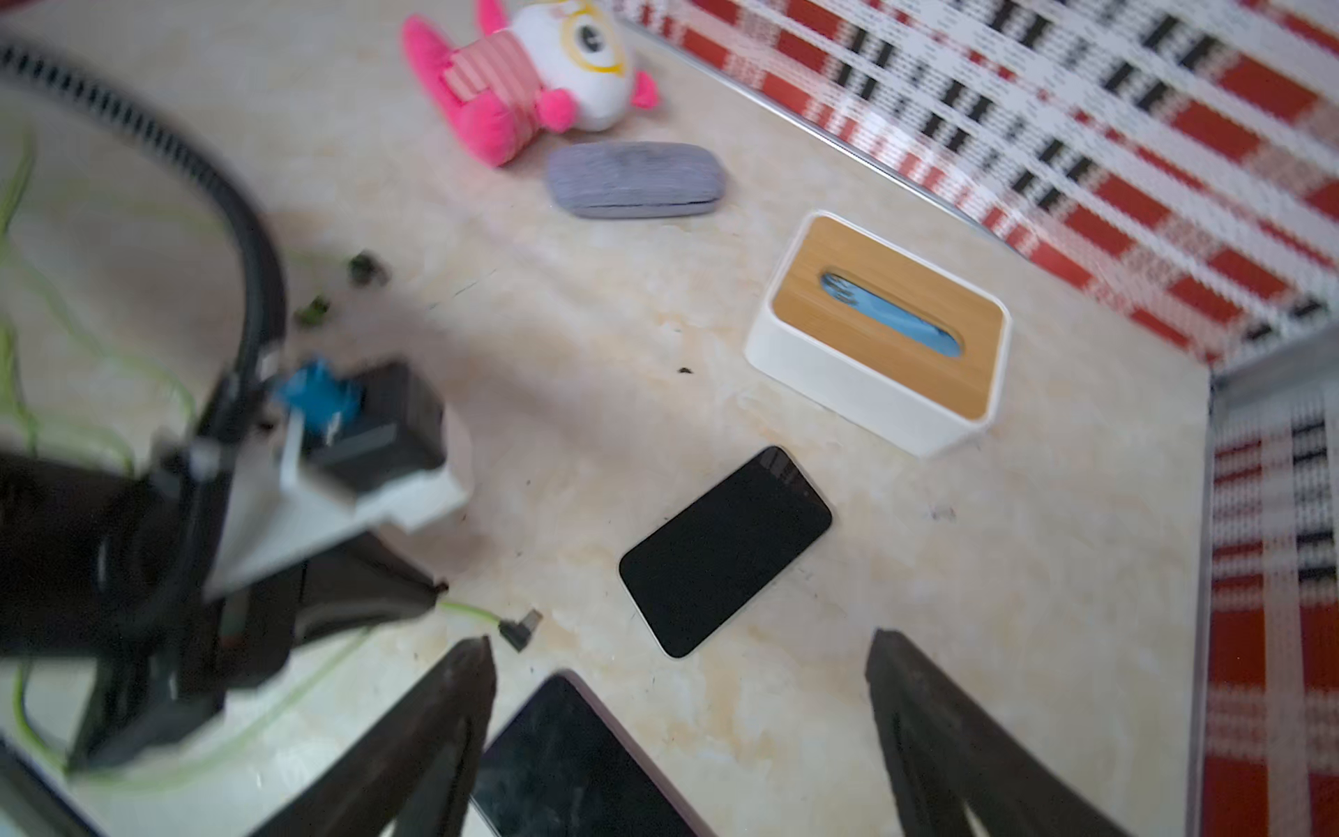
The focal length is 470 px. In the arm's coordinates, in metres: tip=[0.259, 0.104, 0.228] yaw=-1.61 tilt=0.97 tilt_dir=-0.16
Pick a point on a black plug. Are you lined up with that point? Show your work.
Black plug: pixel (518, 632)
Spot straight below the gripper: (617, 684)
Gap right in the picture ~ -0.061 m
Gap up in the picture ~ 0.026 m
Picture right, in the arm's axes = (cos(yaw), sin(yaw)) = (cos(-1.61), sin(-1.61)) = (-0.039, -0.999)
Picture up, in the arm's axes = (-sin(yaw), cos(yaw)) = (0.999, -0.039)
Move = gap right * picture right + gap up * picture up = -0.061 * (-0.039, -0.999) + 0.026 * (0.999, -0.039) = (0.028, 0.060) m
New position = tip + move = (0.259, 0.104) + (0.028, 0.060) = (0.287, 0.164) m
Length of the move = sqrt(0.028**2 + 0.060**2) = 0.066 m
Lined up (within 0.02 m)? 0.066 >= 0.02, so no
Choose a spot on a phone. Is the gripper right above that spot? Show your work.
Phone: pixel (727, 545)
Spot straight below the gripper: (617, 684)
Gap right in the picture ~ 0.070 m
Gap up in the picture ~ 0.079 m
Picture right, in the arm's axes = (cos(yaw), sin(yaw)) = (cos(-1.61), sin(-1.61)) = (-0.039, -0.999)
Picture up, in the arm's axes = (-sin(yaw), cos(yaw)) = (0.999, -0.039)
Move = gap right * picture right + gap up * picture up = 0.070 * (-0.039, -0.999) + 0.079 * (0.999, -0.039) = (0.076, -0.073) m
New position = tip + move = (0.259, 0.104) + (0.076, -0.073) = (0.335, 0.031) m
Length of the move = sqrt(0.076**2 + (-0.073)**2) = 0.105 m
Lined up (within 0.02 m)? 0.105 >= 0.02, so no
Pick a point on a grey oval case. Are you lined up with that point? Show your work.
Grey oval case: pixel (607, 178)
Spot straight below the gripper: (617, 684)
Gap right in the picture ~ -0.035 m
Gap up in the picture ~ 0.353 m
Picture right, in the arm's axes = (cos(yaw), sin(yaw)) = (cos(-1.61), sin(-1.61)) = (-0.039, -0.999)
Picture up, in the arm's axes = (-sin(yaw), cos(yaw)) = (0.999, -0.039)
Move = gap right * picture right + gap up * picture up = -0.035 * (-0.039, -0.999) + 0.353 * (0.999, -0.039) = (0.354, 0.021) m
New position = tip + move = (0.259, 0.104) + (0.354, 0.021) = (0.613, 0.125) m
Length of the move = sqrt(0.354**2 + 0.021**2) = 0.355 m
Lined up (within 0.02 m)? 0.355 >= 0.02, so no
